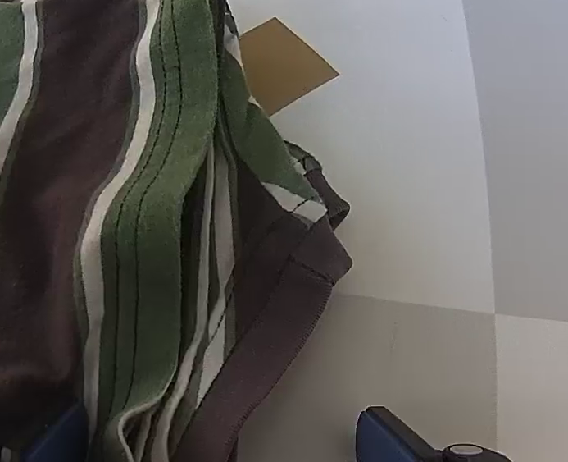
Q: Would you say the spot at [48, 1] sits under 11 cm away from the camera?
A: no
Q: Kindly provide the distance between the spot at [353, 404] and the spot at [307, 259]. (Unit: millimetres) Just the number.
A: 44
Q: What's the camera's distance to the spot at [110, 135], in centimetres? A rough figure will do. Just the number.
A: 19
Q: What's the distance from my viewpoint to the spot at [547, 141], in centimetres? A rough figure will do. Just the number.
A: 23
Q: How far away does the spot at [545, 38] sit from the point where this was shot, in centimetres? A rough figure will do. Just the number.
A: 27
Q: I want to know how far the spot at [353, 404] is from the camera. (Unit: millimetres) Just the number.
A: 173
